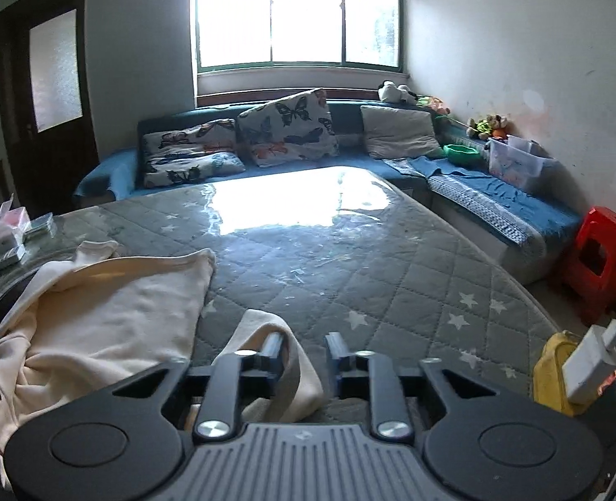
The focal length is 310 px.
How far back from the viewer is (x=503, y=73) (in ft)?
5.390

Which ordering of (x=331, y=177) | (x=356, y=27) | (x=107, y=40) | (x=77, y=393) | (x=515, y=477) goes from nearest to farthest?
1. (x=515, y=477)
2. (x=77, y=393)
3. (x=331, y=177)
4. (x=107, y=40)
5. (x=356, y=27)

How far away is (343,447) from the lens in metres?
0.048

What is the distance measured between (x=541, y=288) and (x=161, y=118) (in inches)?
98.65

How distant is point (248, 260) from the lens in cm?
35.7

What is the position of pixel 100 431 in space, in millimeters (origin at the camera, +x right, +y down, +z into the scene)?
(-42, 36, 43)

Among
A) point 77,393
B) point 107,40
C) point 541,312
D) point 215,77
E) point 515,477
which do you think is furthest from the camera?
point 215,77

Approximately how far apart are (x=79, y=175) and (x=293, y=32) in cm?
226.9

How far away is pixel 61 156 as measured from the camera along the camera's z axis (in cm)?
176.3

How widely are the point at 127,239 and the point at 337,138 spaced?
192.6 centimetres

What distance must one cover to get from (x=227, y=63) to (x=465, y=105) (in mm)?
2114

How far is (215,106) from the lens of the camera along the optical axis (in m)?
1.944

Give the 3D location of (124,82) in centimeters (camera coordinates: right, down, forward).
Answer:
(-124.6, -117.4, 158.9)

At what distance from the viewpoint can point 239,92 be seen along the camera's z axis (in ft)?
6.898

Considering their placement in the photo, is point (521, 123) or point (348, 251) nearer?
point (348, 251)

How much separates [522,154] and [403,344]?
1.856 m

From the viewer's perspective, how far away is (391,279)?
32.6cm

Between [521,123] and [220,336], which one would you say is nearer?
[220,336]

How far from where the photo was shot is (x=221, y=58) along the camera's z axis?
2319 millimetres

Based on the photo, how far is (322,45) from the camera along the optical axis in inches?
98.80

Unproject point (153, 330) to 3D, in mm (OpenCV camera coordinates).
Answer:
(-141, 72, 247)

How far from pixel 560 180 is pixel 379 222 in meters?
1.826

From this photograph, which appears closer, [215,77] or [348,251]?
[348,251]
